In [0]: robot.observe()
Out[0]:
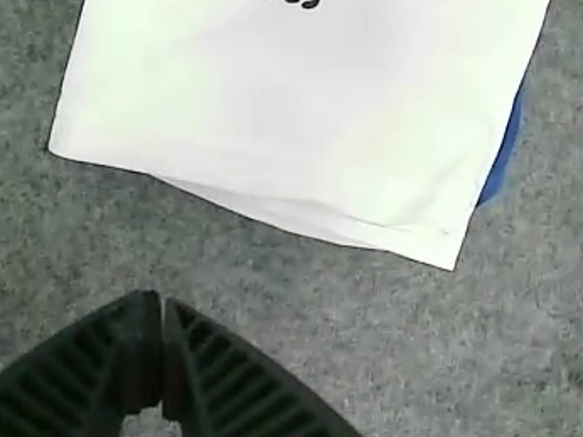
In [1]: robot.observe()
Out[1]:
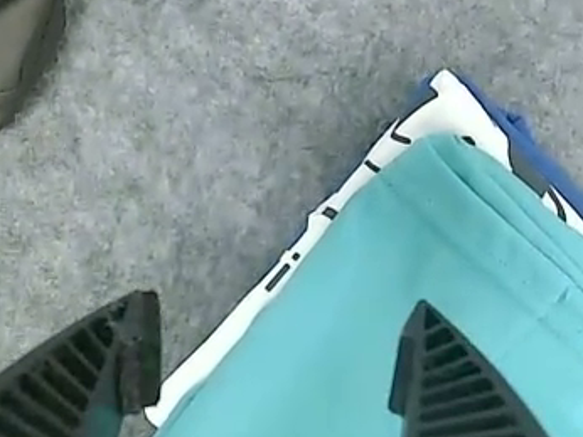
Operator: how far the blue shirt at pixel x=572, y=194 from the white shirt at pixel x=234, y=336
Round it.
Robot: Roughly 15 cm.
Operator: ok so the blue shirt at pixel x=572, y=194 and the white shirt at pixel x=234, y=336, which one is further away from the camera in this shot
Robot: The blue shirt.
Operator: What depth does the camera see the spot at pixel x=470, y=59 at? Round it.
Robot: Roughly 33 cm.
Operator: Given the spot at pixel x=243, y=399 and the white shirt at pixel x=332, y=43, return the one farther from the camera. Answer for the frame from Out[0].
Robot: The white shirt at pixel x=332, y=43.
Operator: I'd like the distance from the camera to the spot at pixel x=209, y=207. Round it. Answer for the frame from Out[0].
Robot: Roughly 27 cm.
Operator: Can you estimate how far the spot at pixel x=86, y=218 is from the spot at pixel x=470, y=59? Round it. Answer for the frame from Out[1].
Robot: Roughly 17 cm.
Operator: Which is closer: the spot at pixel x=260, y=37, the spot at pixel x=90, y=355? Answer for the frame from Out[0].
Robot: The spot at pixel x=90, y=355.
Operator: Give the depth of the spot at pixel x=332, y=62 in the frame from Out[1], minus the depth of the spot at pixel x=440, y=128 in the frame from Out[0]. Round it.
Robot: 6 cm.
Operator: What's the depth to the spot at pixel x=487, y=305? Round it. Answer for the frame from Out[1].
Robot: Roughly 27 cm.
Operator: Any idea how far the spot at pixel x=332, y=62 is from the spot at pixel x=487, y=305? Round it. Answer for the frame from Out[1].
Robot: Roughly 11 cm.
